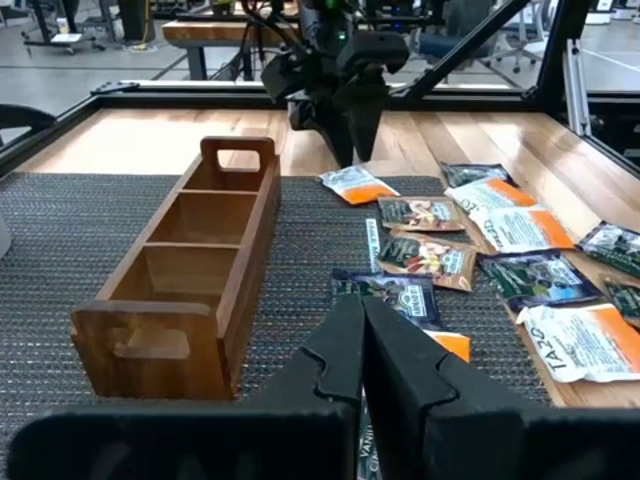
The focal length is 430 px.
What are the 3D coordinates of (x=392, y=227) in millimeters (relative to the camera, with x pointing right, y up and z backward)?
(67, 12, -398)

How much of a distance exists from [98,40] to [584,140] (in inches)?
160.78

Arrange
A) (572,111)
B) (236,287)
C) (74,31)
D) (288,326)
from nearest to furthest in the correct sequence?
(236,287)
(288,326)
(572,111)
(74,31)

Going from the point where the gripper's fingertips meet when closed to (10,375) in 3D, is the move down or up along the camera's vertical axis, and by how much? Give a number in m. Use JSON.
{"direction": "down", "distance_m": 0.060}

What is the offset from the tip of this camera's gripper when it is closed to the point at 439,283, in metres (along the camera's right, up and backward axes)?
(0.078, -0.013, -0.215)

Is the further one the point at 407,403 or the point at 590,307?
the point at 590,307

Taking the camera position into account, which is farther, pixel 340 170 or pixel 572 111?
pixel 572 111

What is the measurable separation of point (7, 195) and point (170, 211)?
235mm

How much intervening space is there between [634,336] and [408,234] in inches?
7.15

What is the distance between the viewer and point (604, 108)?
717 millimetres

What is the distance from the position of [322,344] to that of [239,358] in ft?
0.644

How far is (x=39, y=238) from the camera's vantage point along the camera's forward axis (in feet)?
1.245

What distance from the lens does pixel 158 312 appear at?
0.219m

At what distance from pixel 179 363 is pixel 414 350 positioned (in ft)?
0.628

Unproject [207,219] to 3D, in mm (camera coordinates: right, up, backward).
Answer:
(-93, 17, -360)

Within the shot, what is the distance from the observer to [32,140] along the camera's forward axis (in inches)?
21.27

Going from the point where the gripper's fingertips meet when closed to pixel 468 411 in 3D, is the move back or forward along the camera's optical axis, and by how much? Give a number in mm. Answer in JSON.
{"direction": "back", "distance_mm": 55}

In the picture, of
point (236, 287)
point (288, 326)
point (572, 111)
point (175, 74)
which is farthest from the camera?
point (175, 74)

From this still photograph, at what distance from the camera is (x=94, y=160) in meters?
0.524

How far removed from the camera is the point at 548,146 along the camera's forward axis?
1.899 feet

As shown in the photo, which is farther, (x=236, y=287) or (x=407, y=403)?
(x=236, y=287)

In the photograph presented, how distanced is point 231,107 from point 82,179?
29.9 cm

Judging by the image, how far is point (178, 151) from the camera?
0.553 m

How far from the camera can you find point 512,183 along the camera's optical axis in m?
0.480

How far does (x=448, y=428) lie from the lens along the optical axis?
5.1 centimetres

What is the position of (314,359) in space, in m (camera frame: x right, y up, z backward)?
(-0.001, -0.019, -0.070)

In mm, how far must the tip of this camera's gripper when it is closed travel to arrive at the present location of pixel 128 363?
176
